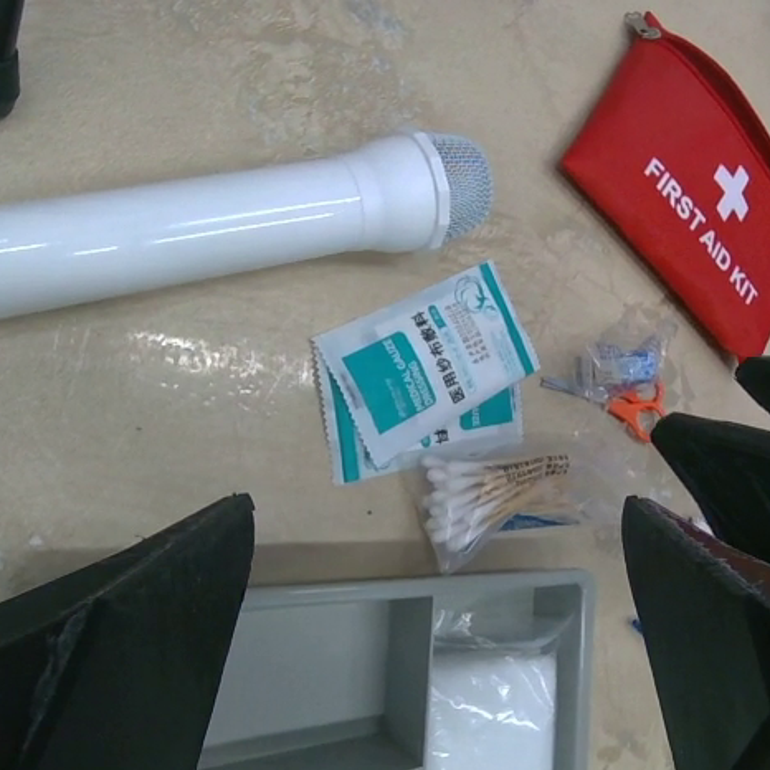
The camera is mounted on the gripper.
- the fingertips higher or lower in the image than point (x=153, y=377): Lower
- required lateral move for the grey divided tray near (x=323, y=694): Left
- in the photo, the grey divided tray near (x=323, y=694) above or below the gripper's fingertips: Below
